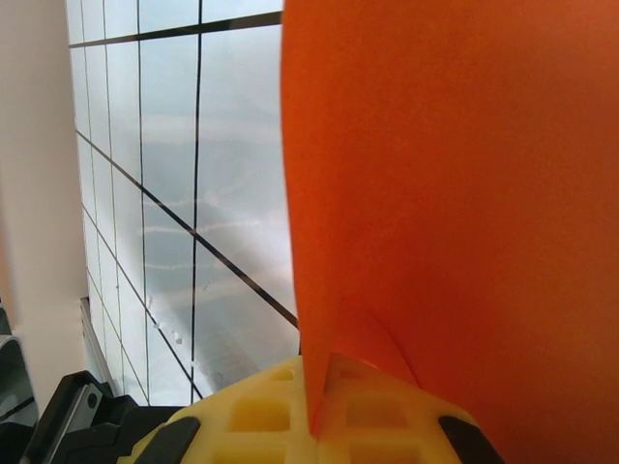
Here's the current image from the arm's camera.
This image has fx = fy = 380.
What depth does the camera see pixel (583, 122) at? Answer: 6.3cm
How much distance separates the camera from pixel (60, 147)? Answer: 57.5cm
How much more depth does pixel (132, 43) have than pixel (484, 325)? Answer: 17.4cm
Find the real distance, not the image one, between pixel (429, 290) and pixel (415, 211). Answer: 1.9cm
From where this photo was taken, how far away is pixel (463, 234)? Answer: 8.3cm
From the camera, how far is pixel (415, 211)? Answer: 9.1cm
